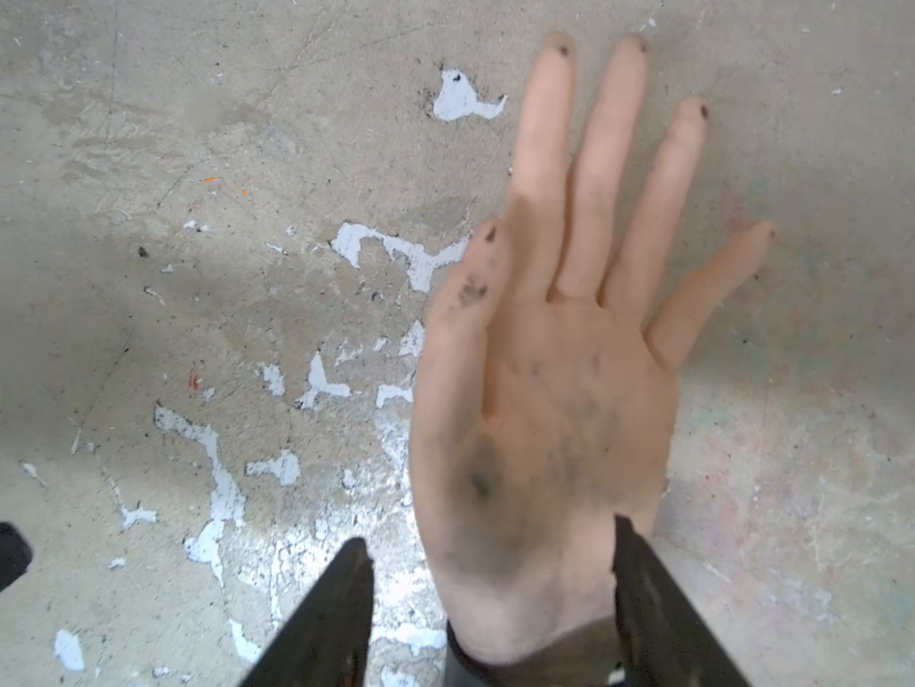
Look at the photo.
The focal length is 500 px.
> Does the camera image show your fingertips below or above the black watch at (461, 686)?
above
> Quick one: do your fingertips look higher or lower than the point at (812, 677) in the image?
higher
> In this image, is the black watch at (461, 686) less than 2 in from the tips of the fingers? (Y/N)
N
